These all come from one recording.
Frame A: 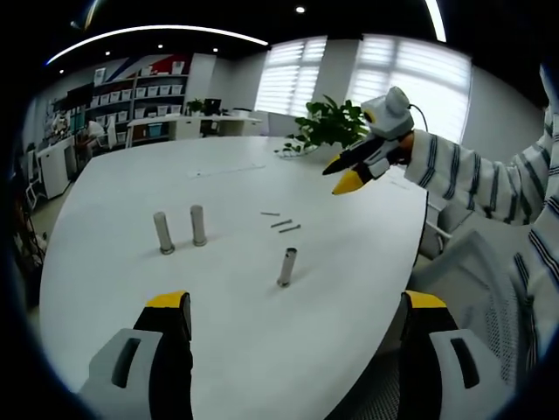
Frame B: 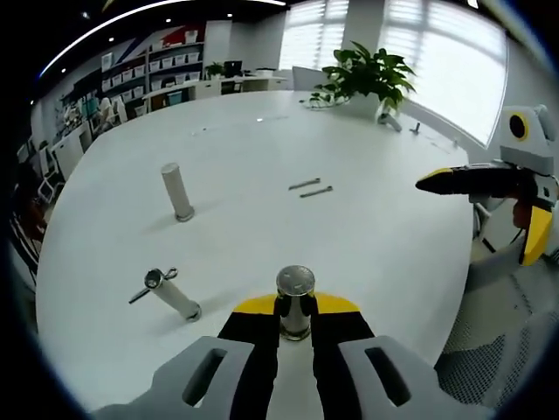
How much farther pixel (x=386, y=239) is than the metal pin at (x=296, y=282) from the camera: eleven centimetres.
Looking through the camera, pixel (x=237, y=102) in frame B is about sixty-five centimetres away.
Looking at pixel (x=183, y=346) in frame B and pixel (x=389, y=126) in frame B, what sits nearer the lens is pixel (x=183, y=346) in frame B.
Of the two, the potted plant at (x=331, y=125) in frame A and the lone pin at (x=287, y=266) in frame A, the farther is the potted plant.
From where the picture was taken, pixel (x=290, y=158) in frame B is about thirty-one centimetres away.
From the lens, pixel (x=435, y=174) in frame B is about fifteen centimetres away.
